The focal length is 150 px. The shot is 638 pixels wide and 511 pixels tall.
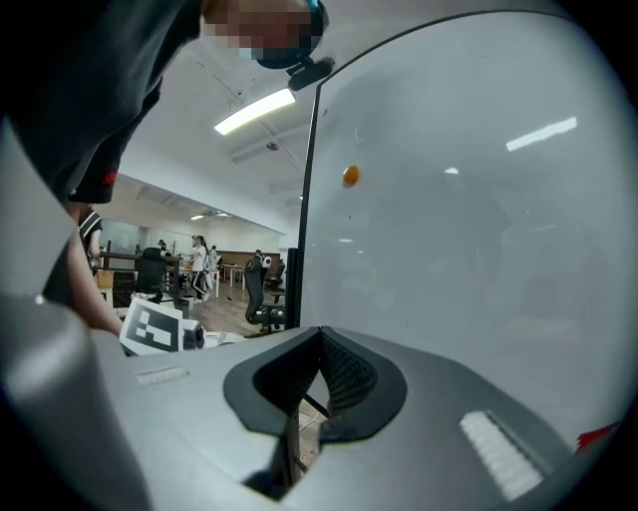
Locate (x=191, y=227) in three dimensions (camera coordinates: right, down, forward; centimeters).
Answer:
(-412.6, -84.5, 397.4)

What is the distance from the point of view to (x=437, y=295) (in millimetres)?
132

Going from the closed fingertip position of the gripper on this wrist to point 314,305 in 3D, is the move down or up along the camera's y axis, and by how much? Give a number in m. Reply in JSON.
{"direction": "down", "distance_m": 0.043}

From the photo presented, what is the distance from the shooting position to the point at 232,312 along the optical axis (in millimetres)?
2550

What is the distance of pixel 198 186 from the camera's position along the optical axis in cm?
234.6

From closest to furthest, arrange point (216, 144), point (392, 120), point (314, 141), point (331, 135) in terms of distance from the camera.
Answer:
point (392, 120), point (331, 135), point (314, 141), point (216, 144)

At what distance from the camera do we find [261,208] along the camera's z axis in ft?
13.091

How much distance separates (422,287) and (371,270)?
2.64 inches

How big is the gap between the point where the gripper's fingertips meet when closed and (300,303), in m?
0.192

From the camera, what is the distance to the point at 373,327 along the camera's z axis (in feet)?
0.591

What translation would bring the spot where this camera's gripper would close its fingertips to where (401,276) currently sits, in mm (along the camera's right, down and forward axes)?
(103, -25, 57)

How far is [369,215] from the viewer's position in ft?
0.664

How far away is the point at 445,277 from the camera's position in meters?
0.128

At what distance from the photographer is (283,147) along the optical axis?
96.45 inches

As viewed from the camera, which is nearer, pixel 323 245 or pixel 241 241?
pixel 323 245

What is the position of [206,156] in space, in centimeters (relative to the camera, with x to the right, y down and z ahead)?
(-229.4, -197.6, 232.0)

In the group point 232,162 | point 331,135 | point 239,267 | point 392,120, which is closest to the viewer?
point 392,120

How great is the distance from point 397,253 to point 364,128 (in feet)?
0.744

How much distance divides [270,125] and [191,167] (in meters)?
1.688

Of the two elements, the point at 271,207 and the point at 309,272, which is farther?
the point at 271,207

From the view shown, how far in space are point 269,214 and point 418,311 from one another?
4589 millimetres

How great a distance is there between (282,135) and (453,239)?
3.153 metres

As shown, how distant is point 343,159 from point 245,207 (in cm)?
391.0

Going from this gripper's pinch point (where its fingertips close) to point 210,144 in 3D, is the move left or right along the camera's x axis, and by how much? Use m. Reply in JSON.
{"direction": "left", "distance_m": 2.251}

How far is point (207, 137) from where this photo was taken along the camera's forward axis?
2190mm

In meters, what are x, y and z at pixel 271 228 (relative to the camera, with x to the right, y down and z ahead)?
(-1.442, -0.757, 4.380)

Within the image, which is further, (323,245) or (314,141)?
(314,141)
